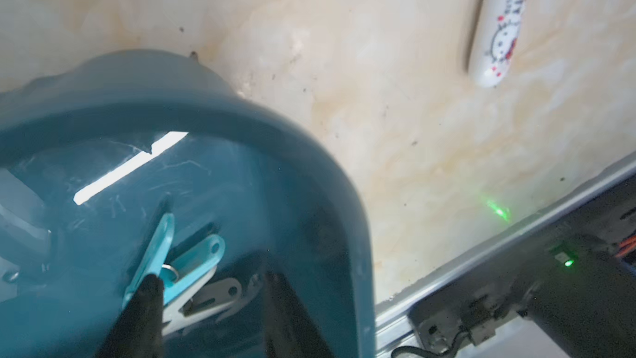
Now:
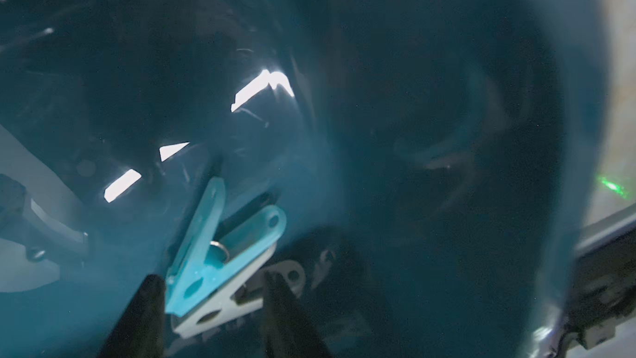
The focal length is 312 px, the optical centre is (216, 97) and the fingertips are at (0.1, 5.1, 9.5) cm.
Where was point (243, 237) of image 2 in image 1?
[189, 261]
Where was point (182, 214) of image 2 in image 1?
[140, 242]
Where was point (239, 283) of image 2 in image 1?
[186, 297]
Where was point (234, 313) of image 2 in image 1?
[181, 323]
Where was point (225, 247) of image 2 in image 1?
[175, 269]
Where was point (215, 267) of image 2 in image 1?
[167, 285]
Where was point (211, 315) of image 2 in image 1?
[163, 325]
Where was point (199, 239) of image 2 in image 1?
[153, 262]
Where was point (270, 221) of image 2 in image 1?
[212, 248]
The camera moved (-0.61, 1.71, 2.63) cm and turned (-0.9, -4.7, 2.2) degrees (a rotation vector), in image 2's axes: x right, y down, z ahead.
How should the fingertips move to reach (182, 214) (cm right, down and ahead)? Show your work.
Same point in image 1: (140, 242)
Lens distortion: small, but non-square pixels can throw off triangulation
Depth by eye ≈ 11.4 cm
Right of the camera ≈ -1.2 cm
Down from the camera ≈ 4.0 cm
Offset = (right, down, depth) - fingertips = (-1.2, 4.0, 11.4) - (0.1, 5.1, 9.5) = (-1.3, -1.1, 1.9) cm
Between the fingers? no
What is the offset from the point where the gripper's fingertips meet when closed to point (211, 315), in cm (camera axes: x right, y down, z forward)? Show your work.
Same point in image 1: (163, 325)
Lens distortion: small, but non-square pixels can throw off triangulation
Depth by eye ≈ 12.3 cm
Right of the camera ≈ -0.2 cm
Down from the camera ≈ 8.0 cm
Offset = (right, down, depth) - fingertips = (-0.2, 8.0, 12.3) - (0.1, 5.1, 9.5) = (-0.3, 2.9, 2.8) cm
Between the fingers? no
